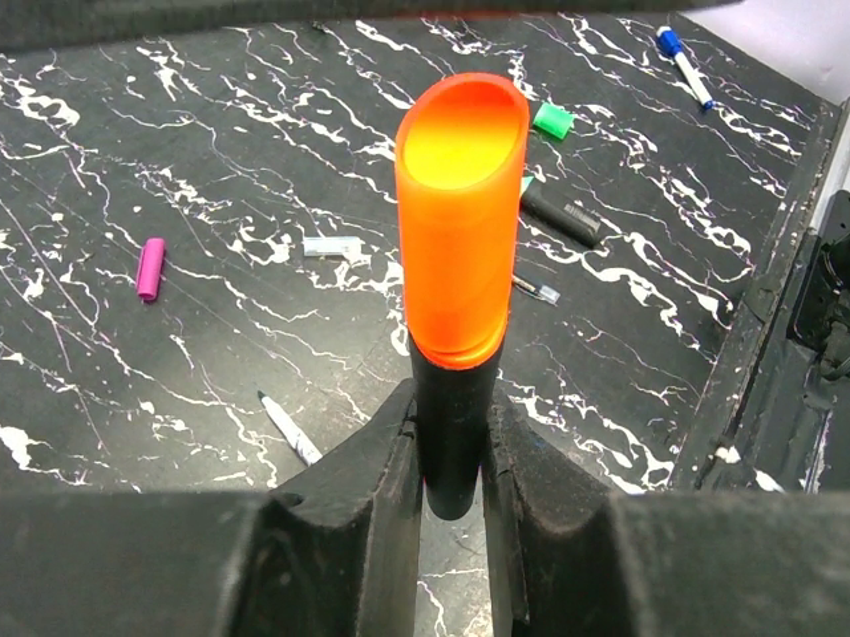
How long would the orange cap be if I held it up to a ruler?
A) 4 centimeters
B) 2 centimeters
A
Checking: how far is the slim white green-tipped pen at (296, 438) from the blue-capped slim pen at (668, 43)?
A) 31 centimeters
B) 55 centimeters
B
